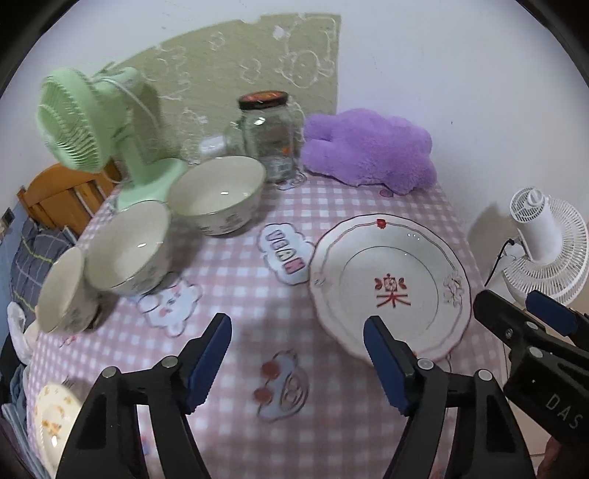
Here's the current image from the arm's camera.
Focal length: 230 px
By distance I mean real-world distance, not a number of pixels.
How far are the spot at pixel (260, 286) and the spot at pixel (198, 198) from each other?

roughly 147 millimetres

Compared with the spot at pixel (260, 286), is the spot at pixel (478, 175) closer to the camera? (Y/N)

N

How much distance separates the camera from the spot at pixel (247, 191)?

About 275 millimetres.

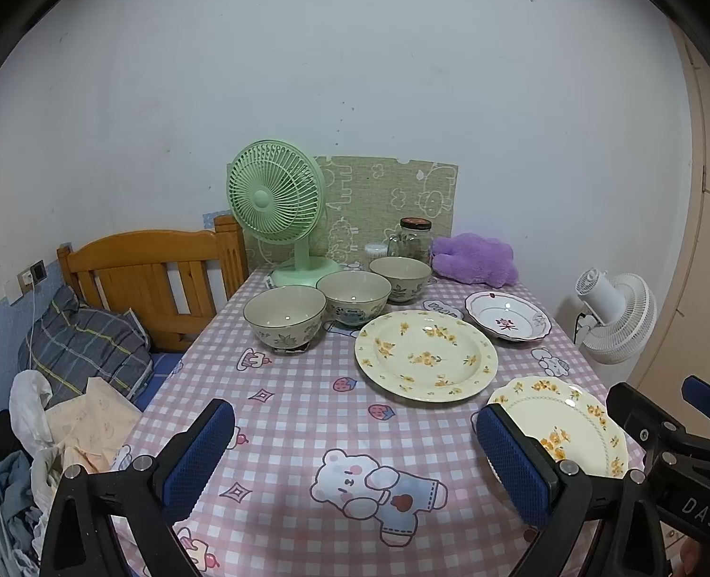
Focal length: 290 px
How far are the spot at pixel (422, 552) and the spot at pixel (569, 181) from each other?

roughly 893 millimetres

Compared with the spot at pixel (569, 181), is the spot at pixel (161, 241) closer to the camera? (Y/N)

N

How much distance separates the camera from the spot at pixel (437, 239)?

About 704 millimetres.

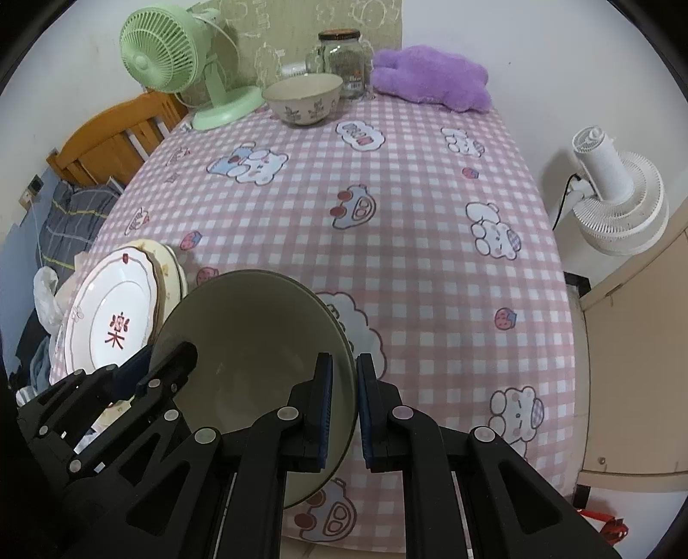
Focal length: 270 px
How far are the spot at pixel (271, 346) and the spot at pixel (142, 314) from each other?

roughly 176 millimetres

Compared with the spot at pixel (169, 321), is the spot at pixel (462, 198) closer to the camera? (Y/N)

N

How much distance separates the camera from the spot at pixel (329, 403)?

About 90 millimetres.

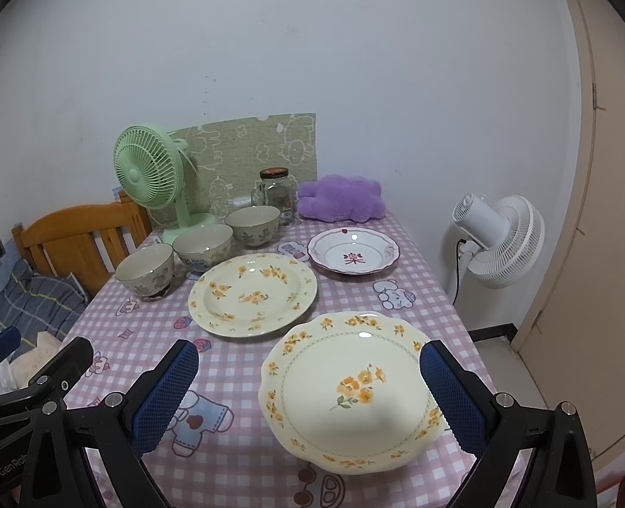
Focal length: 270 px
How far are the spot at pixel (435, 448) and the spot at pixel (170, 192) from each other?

roughly 645 millimetres

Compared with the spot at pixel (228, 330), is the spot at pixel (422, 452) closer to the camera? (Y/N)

Y

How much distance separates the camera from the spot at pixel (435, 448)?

About 199 millimetres.

